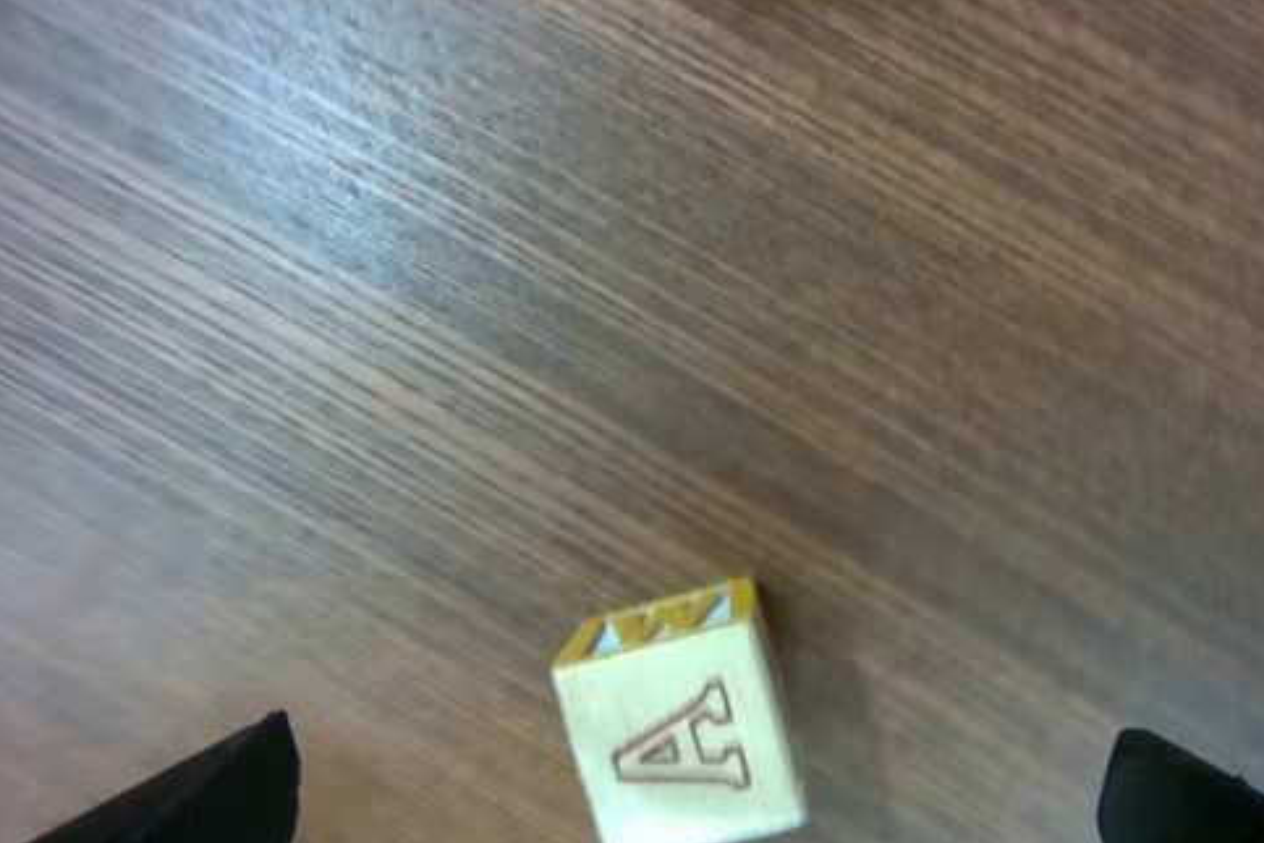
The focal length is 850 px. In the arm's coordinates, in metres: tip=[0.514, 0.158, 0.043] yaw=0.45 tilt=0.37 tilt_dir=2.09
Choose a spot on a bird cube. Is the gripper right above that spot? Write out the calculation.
Bird cube: pixel (668, 695)
Where the gripper would land: (703, 689)
Error right in the image ≈ -0.005 m
Error up in the image ≈ -0.001 m
Image right, in the arm's axes = (cos(yaw), sin(yaw)) = (cos(0.45), sin(0.45)) = (0.900, 0.435)
Image up, in the arm's axes = (-sin(yaw), cos(yaw)) = (-0.435, 0.900)
Move = error right × image right + error up × image up = -0.005 × (0.900, 0.435) + (-0.001) × (-0.435, 0.900) = (-0.004, -0.003) m
New position = tip + move = (0.514, 0.158) + (-0.004, -0.003) = (0.510, 0.155) m
Distance to move = √((-0.004)² + (-0.003)²) = 0.005 m
Lined up (within 0.02 m)? 0.005 < 0.02, so yes
